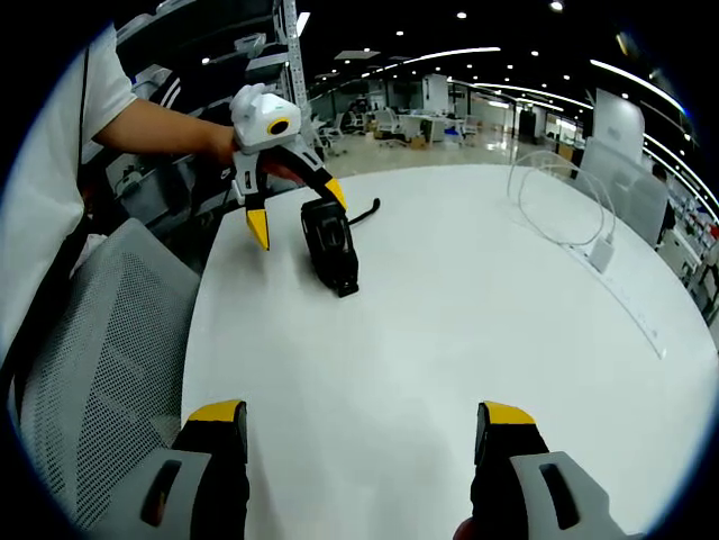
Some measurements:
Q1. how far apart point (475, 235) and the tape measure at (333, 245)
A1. 21.6 centimeters

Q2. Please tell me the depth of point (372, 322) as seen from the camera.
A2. 22.8 centimeters

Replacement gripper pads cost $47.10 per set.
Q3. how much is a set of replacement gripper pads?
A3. A set costs $47.10.

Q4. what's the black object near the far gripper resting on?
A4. a smooth white tabletop

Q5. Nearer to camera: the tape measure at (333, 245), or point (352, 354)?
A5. point (352, 354)

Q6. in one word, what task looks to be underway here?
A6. Grasping

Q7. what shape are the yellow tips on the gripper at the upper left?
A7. They're pointed and roughly triangular.

